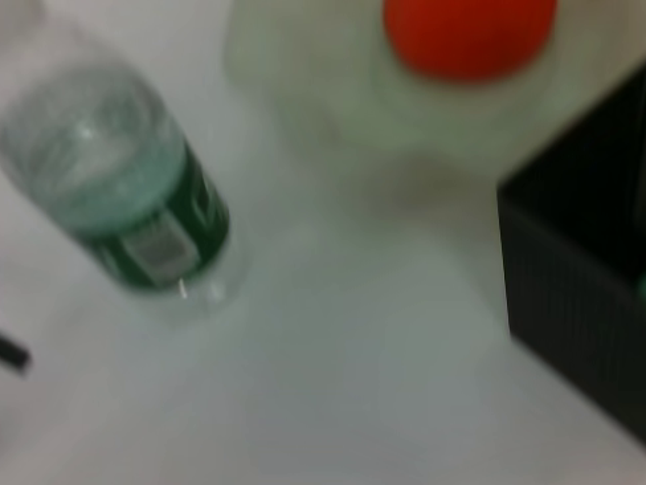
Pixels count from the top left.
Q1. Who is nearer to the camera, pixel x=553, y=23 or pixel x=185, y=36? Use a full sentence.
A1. Of the two, pixel x=553, y=23 and pixel x=185, y=36, the one nearest the camera is pixel x=553, y=23.

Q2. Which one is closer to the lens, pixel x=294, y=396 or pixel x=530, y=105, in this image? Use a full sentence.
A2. Checking pixel x=294, y=396 against pixel x=530, y=105, the one with less depth is pixel x=294, y=396.

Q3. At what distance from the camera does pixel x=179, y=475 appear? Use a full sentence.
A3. Measured from the camera, pixel x=179, y=475 is 325 millimetres away.

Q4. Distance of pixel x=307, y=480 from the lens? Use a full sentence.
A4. Along the camera's viewing axis, pixel x=307, y=480 is 310 millimetres out.

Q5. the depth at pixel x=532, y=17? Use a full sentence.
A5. Along the camera's viewing axis, pixel x=532, y=17 is 371 millimetres out.

